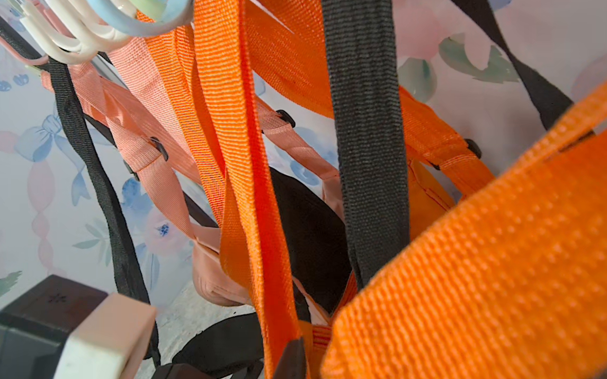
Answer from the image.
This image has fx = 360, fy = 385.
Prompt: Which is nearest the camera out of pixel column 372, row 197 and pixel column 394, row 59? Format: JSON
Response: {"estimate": "pixel column 394, row 59"}

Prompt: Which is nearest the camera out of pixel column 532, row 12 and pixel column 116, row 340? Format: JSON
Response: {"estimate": "pixel column 116, row 340"}

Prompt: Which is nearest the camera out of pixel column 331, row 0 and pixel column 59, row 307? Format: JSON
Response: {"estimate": "pixel column 331, row 0"}

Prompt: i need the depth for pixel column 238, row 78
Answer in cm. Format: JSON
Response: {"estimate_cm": 12.5}

